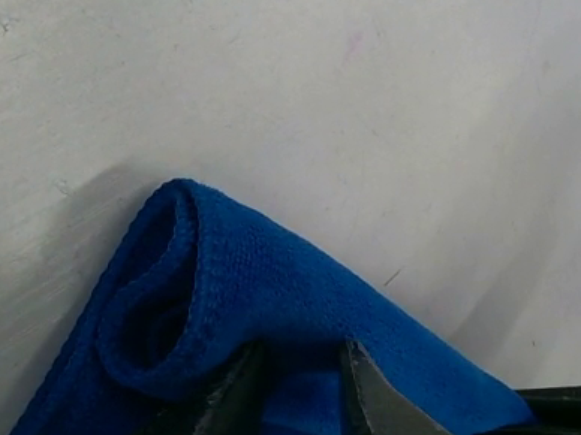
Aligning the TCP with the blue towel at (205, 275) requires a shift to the left.
